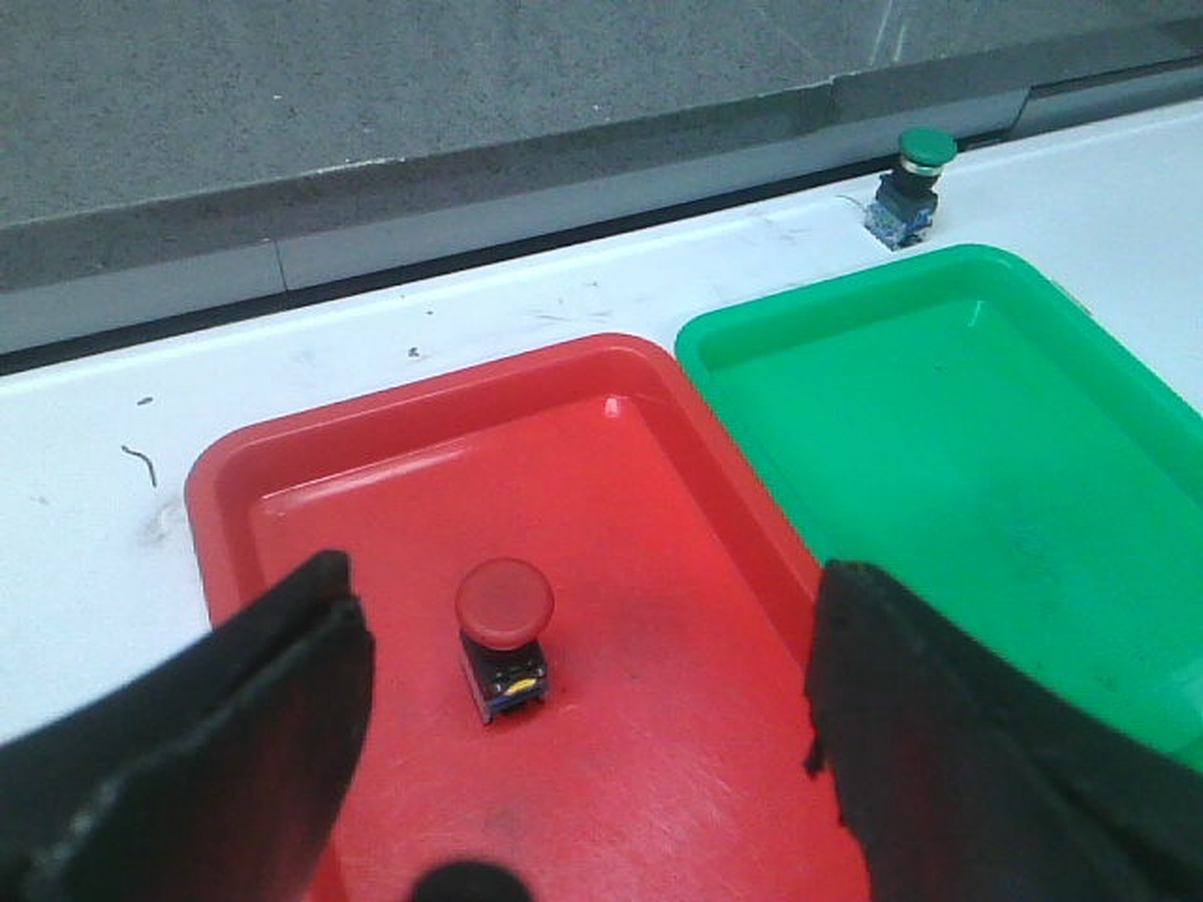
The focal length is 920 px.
Query: Does the width of the red cap at pixel (502, 602) exceed 20 mm? Write 1 for yes and 0 for no.
Result: 1
Query: The green button at pixel (925, 145) is how far from the camera?
Result: 613 mm
